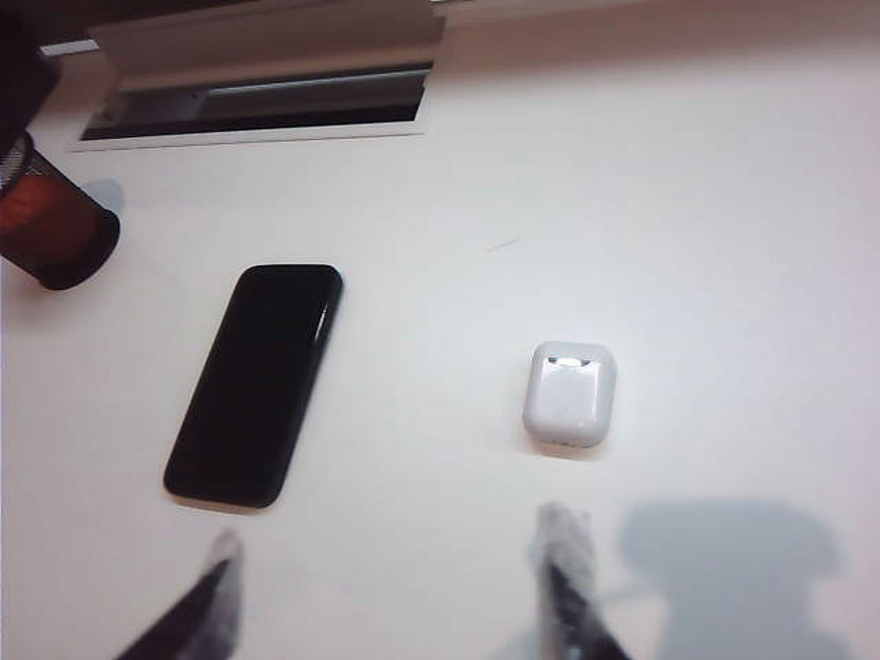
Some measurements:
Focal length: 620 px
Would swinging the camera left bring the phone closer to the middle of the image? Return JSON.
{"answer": "yes"}
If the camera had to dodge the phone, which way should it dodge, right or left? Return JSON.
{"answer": "right"}
